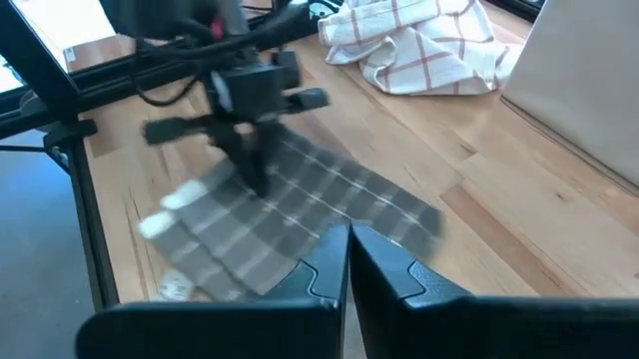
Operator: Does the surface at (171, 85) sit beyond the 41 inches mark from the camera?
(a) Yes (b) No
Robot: b
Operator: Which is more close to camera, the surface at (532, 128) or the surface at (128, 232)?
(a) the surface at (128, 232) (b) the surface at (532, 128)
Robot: a
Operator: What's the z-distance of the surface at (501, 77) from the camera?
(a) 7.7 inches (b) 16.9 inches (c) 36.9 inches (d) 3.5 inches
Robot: b
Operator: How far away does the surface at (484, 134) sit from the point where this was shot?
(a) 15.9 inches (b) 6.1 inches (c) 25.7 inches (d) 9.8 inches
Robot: a
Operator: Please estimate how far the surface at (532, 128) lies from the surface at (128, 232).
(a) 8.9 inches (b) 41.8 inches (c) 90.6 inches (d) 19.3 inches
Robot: d
